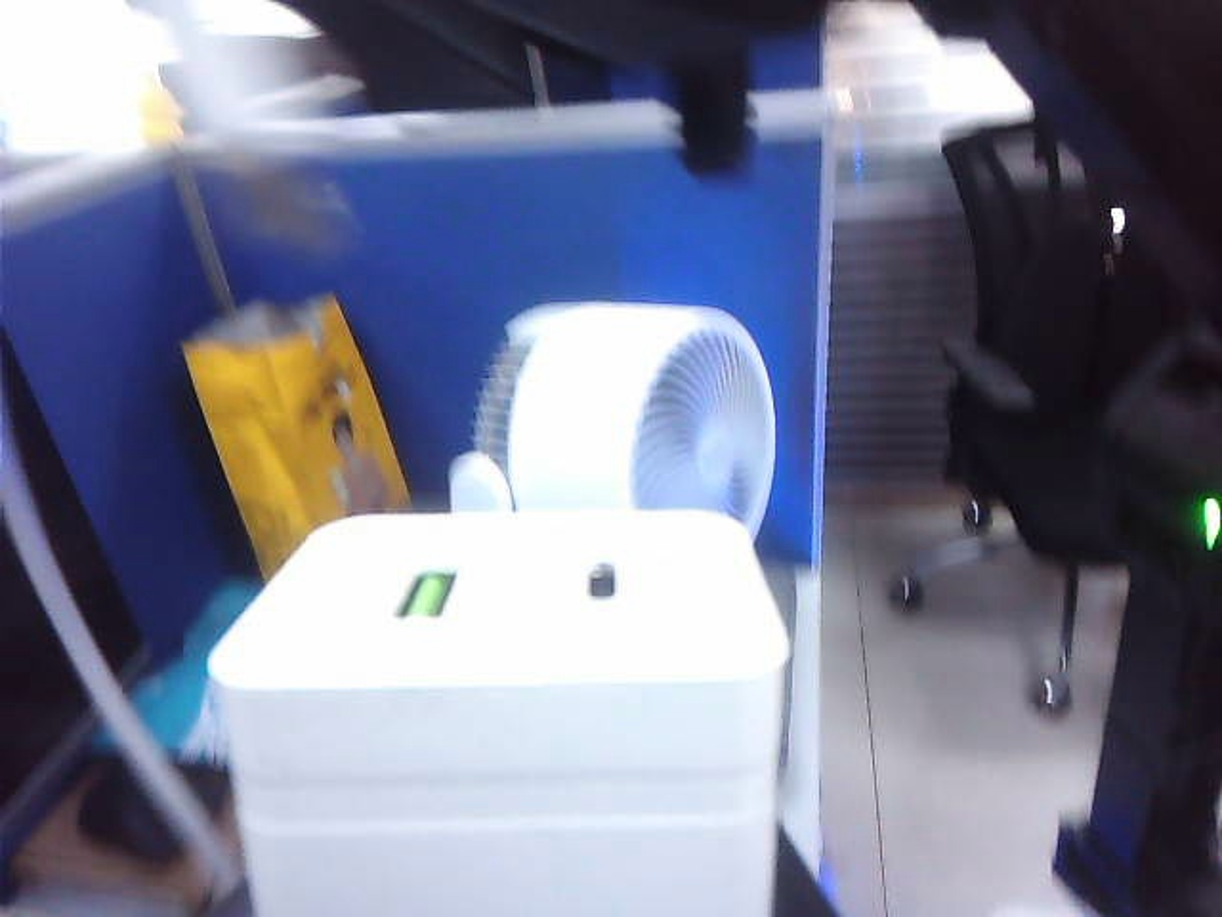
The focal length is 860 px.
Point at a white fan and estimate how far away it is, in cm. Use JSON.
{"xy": [613, 402], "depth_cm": 53.9}
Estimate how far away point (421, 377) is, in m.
0.906
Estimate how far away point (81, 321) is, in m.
0.726
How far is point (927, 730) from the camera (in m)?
1.761
